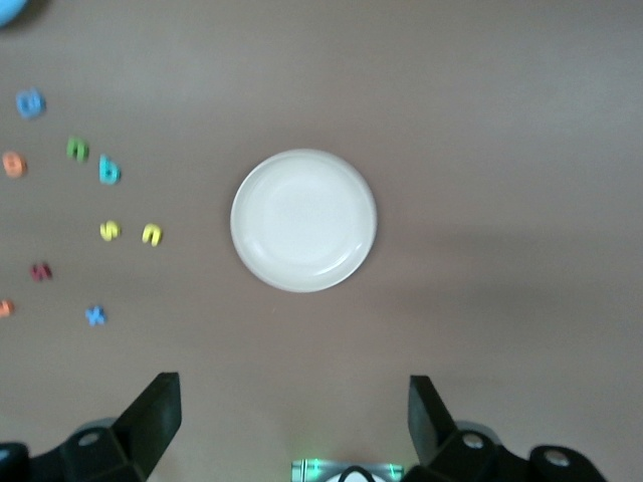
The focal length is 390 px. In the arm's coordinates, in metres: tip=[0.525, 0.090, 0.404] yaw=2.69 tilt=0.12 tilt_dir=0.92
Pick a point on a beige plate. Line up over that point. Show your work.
Beige plate: at (302, 220)
Spot straight below the gripper: (320, 217)
Offset right in the picture ≈ -0.025 m
Offset up in the picture ≈ -0.003 m
Picture right, in the arm's axes = (cos(yaw), sin(yaw)) = (cos(2.69), sin(2.69)) = (-0.900, 0.436)
Picture up, in the arm's axes = (-sin(yaw), cos(yaw)) = (-0.436, -0.900)
Move = offset right × picture right + offset up × picture up = -0.025 × (-0.900, 0.436) + (-0.003) × (-0.436, -0.900) = (0.024, -0.008) m
Target = tip + move = (0.525, 0.090) + (0.024, -0.008) = (0.549, 0.082) m
Length of the move = √(0.024² + (-0.008)²) = 0.025 m
Already lined up (within 0.02 m)? 0.025 ≥ 0.02, so no
